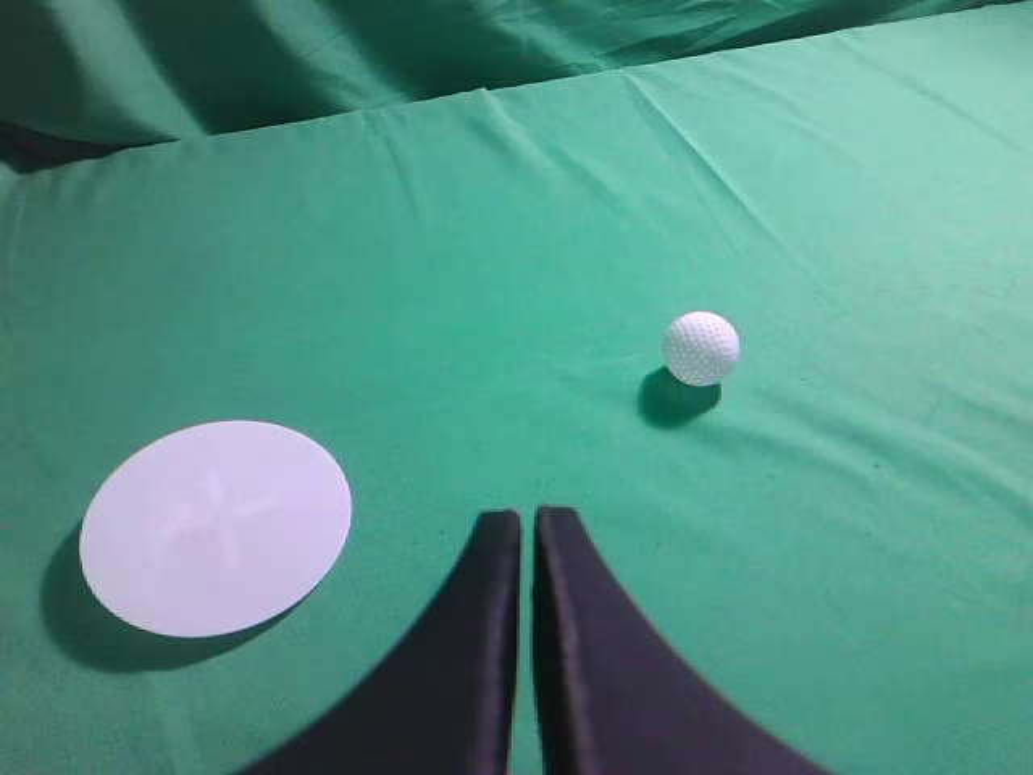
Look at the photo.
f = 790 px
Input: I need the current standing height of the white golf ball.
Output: Approx. 1.5 inches
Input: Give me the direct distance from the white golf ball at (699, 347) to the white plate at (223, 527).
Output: Approx. 9.8 inches
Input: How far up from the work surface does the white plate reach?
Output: Approx. 0.6 inches
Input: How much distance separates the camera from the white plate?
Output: Approx. 14.6 inches
